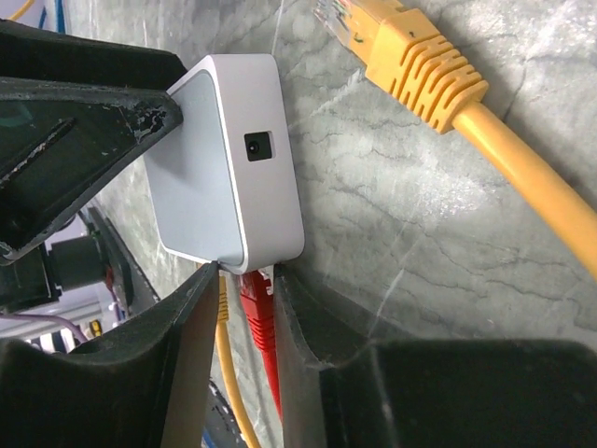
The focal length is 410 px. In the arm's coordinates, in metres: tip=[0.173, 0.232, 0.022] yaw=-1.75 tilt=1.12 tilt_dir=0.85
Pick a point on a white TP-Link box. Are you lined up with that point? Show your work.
White TP-Link box: pixel (219, 163)
Where the gripper would land, going straight down: (245, 273)
Error right in the picture ≈ 0.002 m
Error up in the picture ≈ 0.043 m
Picture right, in the arm's axes = (cos(yaw), sin(yaw)) = (cos(-1.75), sin(-1.75)) = (-0.178, -0.984)
Picture up, in the arm's axes = (-sin(yaw), cos(yaw)) = (0.984, -0.178)
Move = error right * picture right + error up * picture up = 0.002 * (-0.178, -0.984) + 0.043 * (0.984, -0.178) = (0.042, -0.010) m
Goal = tip + move = (0.173, 0.232) + (0.042, -0.010) = (0.215, 0.222) m
Distance to move = sqrt(0.042^2 + (-0.010)^2) = 0.043 m
Lined up (within 0.02 m)? 0.043 >= 0.02, so no
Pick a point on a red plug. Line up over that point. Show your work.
Red plug: pixel (255, 285)
Where the gripper would land, going straight down: (245, 273)
Error right in the picture ≈ 0.008 m
Error up in the picture ≈ -0.001 m
Picture right, in the arm's axes = (cos(yaw), sin(yaw)) = (cos(-1.75), sin(-1.75)) = (-0.178, -0.984)
Picture up, in the arm's axes = (-sin(yaw), cos(yaw)) = (0.984, -0.178)
Move = error right * picture right + error up * picture up = 0.008 * (-0.178, -0.984) + (-0.001) * (0.984, -0.178) = (-0.002, -0.008) m
Goal = tip + move = (0.173, 0.232) + (-0.002, -0.008) = (0.171, 0.224) m
Distance to move = sqrt((-0.002)^2 + (-0.008)^2) = 0.008 m
Lined up before moving (within 0.02 m)? 0.008 < 0.02, so yes
